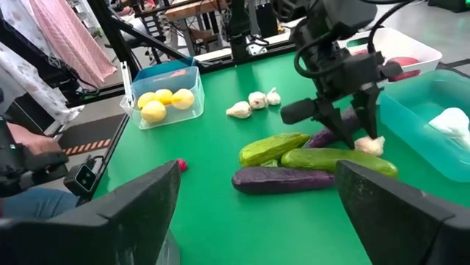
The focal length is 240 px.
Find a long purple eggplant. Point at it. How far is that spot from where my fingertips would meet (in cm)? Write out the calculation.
Where the fingertips would meet: at (260, 173), depth ≈ 10.9 cm
Long purple eggplant: at (258, 180), depth ≈ 37.2 cm
Forward = object depth − fingertip depth = 37.2 − 10.9 = 26.3 cm
Right of the fingertips ≈ 2.3 cm
Down from the fingertips ≈ 5.5 cm
Total distance = √(forward² + right² + down²) = √(26.3² + 2.3² + 5.5²) = 27.0 cm
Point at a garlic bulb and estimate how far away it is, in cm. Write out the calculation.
Position in the image: (369, 146)
Edge pixels: (355, 146), (382, 146)
Apparent size = 382 − 355 = 27 px
Actual size ≈ 4.2 cm
Distance = focal length × actual size / apparent size = 240 × 4.2 / 27 = 37.3 cm
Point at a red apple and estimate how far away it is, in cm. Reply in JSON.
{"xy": [408, 59], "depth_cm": 48.5}
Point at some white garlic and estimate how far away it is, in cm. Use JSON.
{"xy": [240, 111], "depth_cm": 57.3}
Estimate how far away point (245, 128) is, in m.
0.549
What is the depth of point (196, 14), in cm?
227.1
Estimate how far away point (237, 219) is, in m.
0.373
